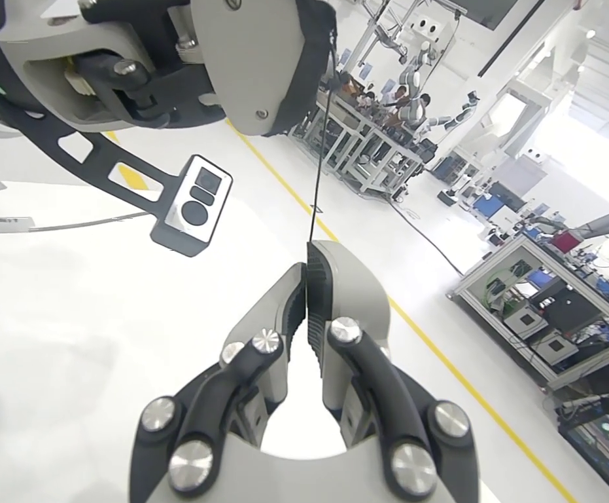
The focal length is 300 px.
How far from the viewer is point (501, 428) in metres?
1.884

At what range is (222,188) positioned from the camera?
0.720 ft

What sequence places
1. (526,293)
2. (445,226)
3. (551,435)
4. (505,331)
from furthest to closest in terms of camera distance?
(445,226), (526,293), (505,331), (551,435)

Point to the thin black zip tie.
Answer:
(321, 154)

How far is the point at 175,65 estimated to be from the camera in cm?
11.5

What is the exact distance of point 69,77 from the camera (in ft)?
0.397

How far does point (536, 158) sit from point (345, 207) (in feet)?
15.807

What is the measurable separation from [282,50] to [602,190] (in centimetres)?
723.3

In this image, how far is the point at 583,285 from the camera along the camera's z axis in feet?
8.481

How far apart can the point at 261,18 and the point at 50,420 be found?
0.375 m

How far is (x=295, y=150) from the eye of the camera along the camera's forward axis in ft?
13.204

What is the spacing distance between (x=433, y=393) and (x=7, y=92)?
2.121m

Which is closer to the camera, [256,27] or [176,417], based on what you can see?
[176,417]

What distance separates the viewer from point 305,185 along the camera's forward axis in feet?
10.686

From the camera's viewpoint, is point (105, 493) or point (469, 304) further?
point (469, 304)

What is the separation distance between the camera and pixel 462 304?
3.196 metres

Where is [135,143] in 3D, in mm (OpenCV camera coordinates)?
(-1144, -727, 1985)

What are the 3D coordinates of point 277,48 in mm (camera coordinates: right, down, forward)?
(-10, -76, 112)
